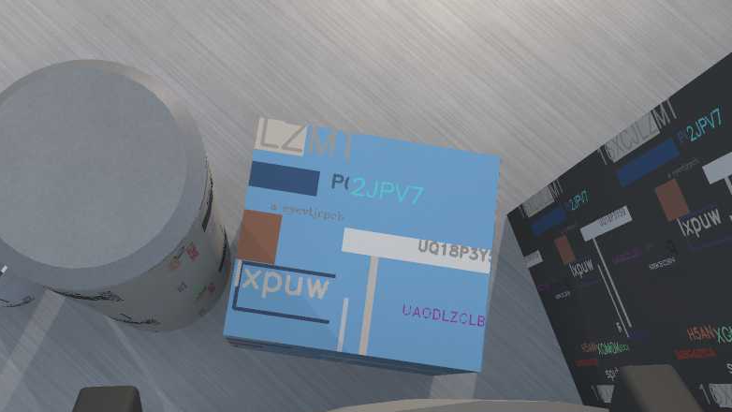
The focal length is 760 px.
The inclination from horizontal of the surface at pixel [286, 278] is 0 deg.
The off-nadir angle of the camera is 15 deg.
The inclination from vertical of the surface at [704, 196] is 0 deg.
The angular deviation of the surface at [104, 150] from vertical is 90 deg.
